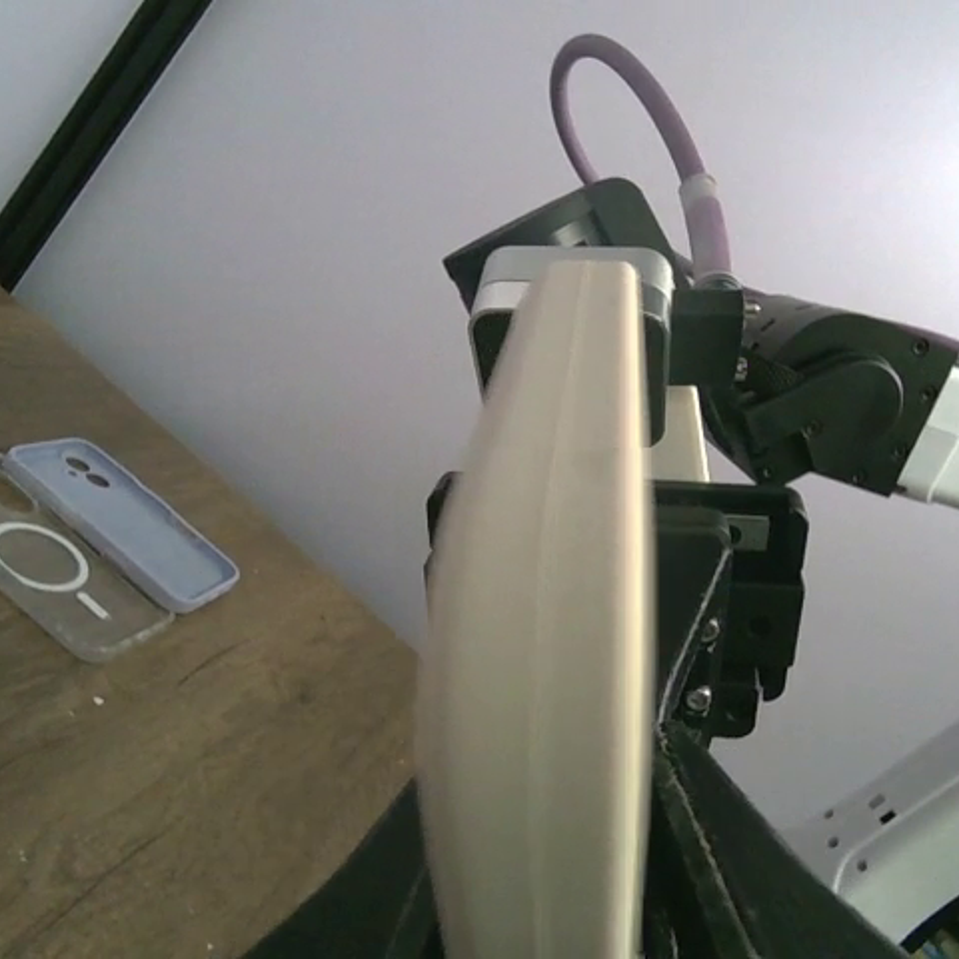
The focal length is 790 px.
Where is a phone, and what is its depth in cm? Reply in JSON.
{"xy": [72, 478], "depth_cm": 51.8}
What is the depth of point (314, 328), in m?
0.711
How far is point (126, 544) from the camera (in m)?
0.500
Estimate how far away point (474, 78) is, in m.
0.674
